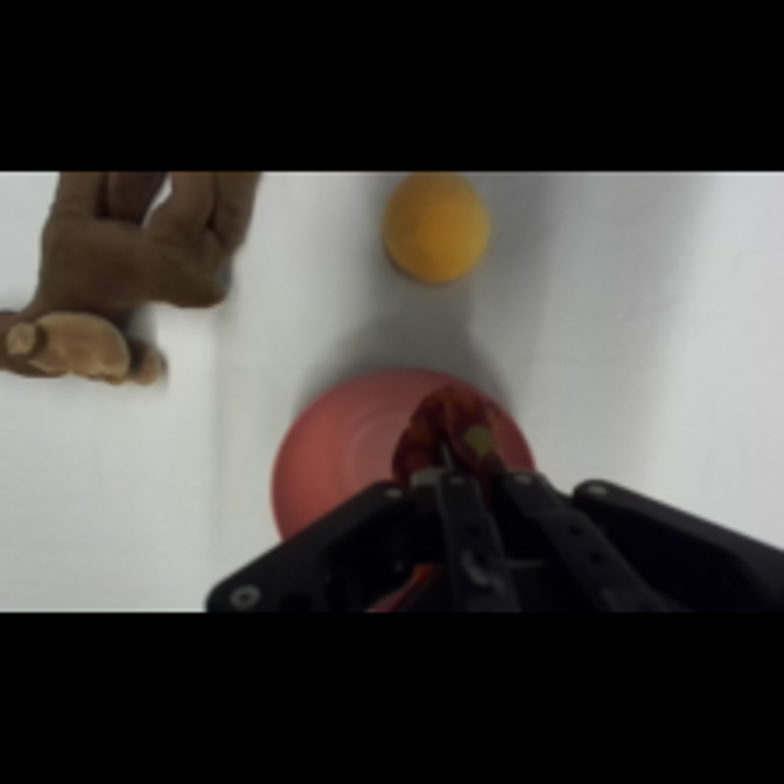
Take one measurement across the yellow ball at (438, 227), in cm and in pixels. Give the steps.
True size ≈ 6.1 cm
Opposite edges: (386, 227), (488, 227)
Apparent size = 488 - 386 = 102 px
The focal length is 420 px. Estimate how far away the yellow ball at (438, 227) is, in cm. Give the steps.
Distance from the camera = focal length · true size / apparent size = 420 · 6.1 / 102 = 25.1 cm
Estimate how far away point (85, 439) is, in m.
0.33
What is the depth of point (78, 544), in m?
0.35
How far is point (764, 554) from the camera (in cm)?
8.9
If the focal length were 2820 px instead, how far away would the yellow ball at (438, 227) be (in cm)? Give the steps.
Distance from the camera = focal length · true size / apparent size = 2820 · 6.1 / 102 = 168.6 cm
